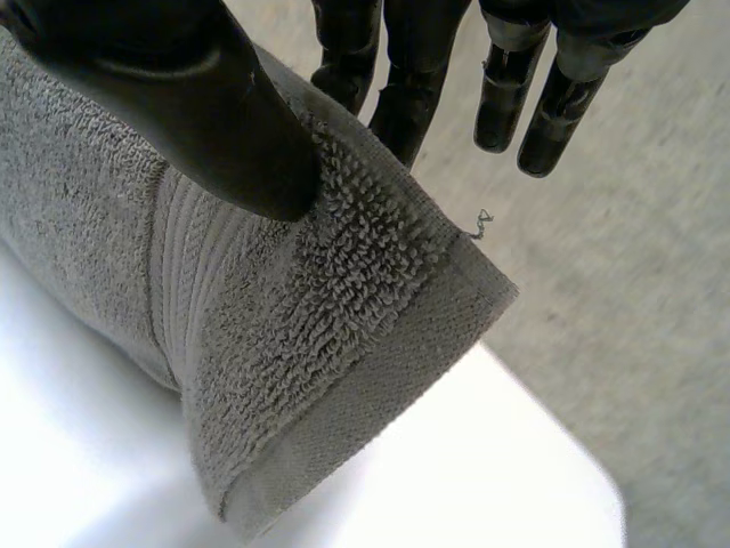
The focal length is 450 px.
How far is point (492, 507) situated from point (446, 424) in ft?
0.305

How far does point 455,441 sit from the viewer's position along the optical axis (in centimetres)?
49.3

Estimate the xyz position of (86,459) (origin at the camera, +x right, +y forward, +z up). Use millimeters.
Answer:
(-156, 253, -107)

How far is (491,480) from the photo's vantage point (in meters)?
0.483

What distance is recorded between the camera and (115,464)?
25.9cm

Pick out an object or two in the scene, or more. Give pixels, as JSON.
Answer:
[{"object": "towel", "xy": [286, 341]}]

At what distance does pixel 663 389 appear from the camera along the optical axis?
601mm

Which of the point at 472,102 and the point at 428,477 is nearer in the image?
the point at 428,477

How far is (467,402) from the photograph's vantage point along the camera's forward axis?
56.3cm

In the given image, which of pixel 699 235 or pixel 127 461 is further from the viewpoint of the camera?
pixel 699 235

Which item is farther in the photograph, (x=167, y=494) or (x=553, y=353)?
(x=553, y=353)

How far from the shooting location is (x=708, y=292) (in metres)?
0.562

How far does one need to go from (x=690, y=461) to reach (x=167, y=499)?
660mm

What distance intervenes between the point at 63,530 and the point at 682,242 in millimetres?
679

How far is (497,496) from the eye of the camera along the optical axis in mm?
469

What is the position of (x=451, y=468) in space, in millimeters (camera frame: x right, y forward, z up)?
(92, 456, -202)

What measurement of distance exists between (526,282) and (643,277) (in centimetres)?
15.1

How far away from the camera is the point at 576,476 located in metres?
0.604
